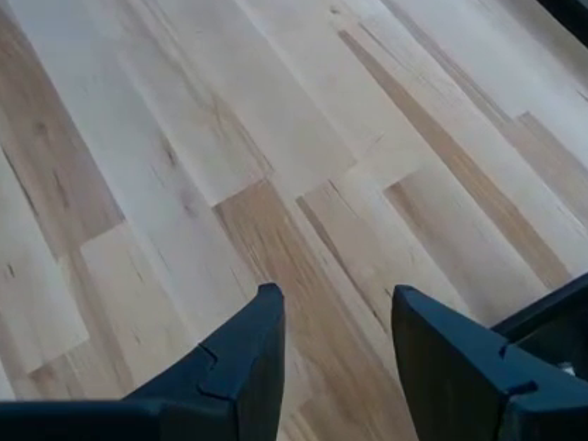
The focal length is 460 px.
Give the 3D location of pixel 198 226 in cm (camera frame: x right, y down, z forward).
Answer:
(-5.4, 0.3, 26.1)

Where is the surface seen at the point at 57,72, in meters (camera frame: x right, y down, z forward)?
(-0.153, -0.096, 0.298)

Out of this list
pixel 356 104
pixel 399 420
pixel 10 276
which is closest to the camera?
pixel 399 420

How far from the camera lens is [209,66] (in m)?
0.30

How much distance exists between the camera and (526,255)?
25.5cm

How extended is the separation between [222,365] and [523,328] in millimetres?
176

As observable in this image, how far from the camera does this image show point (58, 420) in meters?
0.03

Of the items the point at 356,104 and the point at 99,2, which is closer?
the point at 356,104

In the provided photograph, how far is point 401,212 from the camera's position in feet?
0.87

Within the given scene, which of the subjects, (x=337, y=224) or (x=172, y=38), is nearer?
(x=337, y=224)

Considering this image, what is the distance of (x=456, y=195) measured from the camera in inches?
10.59

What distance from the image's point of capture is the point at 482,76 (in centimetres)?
29.9

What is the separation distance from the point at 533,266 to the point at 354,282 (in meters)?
0.10

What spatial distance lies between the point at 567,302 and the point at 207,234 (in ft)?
0.60

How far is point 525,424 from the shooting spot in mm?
54

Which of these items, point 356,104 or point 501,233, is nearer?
point 501,233

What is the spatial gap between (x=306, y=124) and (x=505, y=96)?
131 millimetres

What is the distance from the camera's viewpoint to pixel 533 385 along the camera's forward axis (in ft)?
0.20

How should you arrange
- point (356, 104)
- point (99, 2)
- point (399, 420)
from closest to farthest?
point (399, 420)
point (356, 104)
point (99, 2)

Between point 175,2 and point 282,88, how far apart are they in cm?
10.4

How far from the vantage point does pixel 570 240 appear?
259mm

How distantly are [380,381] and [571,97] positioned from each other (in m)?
0.22

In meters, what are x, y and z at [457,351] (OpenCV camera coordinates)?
(0.026, 0.021, 0.071)
